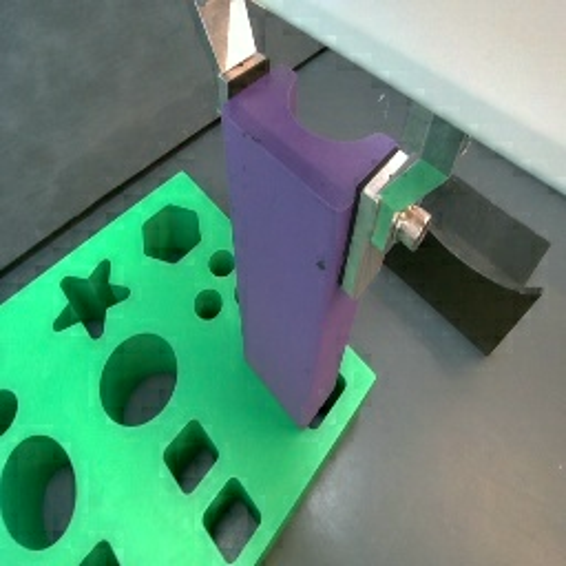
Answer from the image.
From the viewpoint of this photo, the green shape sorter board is 0.265 m away.
